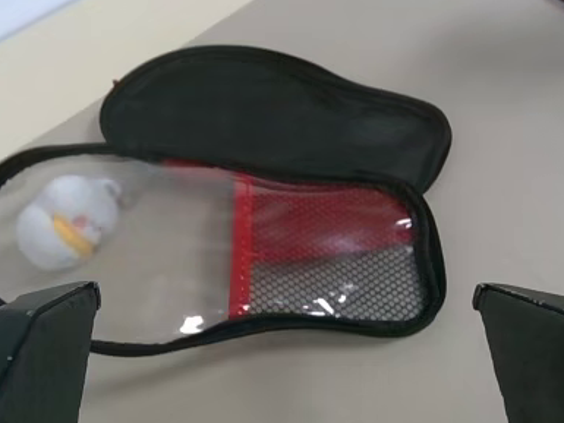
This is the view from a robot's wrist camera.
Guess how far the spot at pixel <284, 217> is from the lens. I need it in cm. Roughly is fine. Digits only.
34
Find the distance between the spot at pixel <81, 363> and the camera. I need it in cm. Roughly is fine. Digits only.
9
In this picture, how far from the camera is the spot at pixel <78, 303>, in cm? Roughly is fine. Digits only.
9
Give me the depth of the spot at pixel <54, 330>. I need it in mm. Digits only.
78
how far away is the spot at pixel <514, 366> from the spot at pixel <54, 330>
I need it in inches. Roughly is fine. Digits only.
3
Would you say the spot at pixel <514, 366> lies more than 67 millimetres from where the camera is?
Yes
